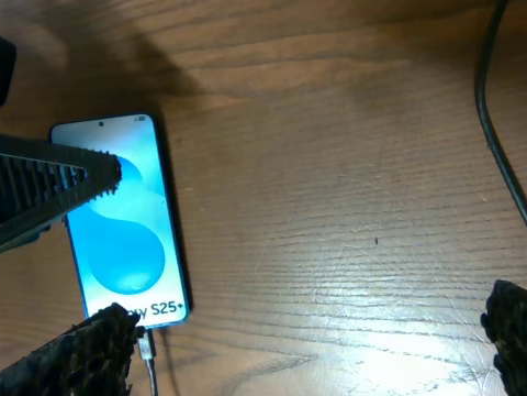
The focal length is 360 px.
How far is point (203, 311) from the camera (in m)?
0.269
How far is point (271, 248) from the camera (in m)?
0.243
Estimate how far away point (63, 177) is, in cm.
19.8
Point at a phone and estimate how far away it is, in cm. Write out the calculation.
Pixel: (126, 246)
Endpoints: (69, 232), (172, 214)
Apparent size = sqrt((172 - 69)**2 + (232 - 214)**2) = 105 px
Actual size ~ 7.9 cm
Depth = focal length * actual size / apparent size = 360 * 7.9 / 105 = 27.1 cm
